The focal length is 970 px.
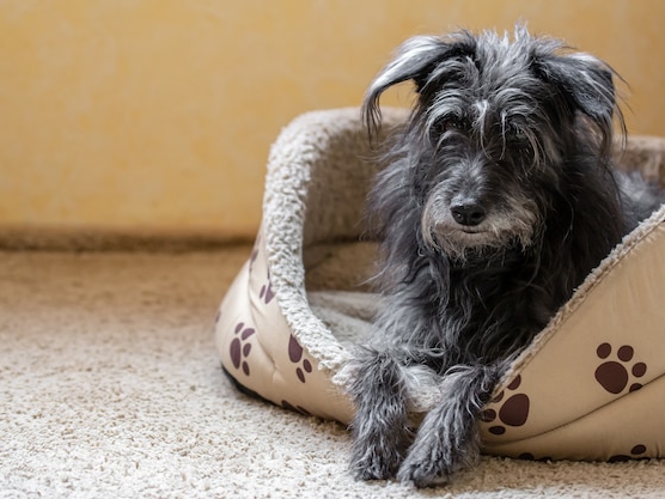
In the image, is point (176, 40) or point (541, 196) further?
point (176, 40)

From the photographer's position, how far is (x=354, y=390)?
2.31 meters

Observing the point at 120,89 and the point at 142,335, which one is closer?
the point at 142,335

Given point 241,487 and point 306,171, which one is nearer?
point 241,487

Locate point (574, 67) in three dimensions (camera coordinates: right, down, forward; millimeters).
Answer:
(574, -431, 2284)

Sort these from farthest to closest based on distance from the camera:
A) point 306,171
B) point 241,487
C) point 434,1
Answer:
point 434,1
point 306,171
point 241,487

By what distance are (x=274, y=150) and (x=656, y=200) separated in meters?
1.22

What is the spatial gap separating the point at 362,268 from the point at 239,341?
731 millimetres

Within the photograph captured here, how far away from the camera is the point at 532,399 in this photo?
7.15 feet

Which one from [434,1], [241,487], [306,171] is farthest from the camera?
[434,1]

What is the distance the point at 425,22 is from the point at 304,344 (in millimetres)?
1831

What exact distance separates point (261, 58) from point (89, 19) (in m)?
0.68

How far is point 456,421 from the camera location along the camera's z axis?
2149 millimetres

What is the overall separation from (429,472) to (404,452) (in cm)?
14

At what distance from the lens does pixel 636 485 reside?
2117 mm

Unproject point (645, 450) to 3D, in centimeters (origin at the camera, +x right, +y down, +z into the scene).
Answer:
(72, 46, 222)

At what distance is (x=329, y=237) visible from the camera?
136 inches

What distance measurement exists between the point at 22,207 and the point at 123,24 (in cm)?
87

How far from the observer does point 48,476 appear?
218 centimetres

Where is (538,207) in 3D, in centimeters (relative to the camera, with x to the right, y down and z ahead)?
(50, -10, 234)

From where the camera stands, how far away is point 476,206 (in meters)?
2.21

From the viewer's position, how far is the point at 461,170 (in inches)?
90.3

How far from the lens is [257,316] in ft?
8.81
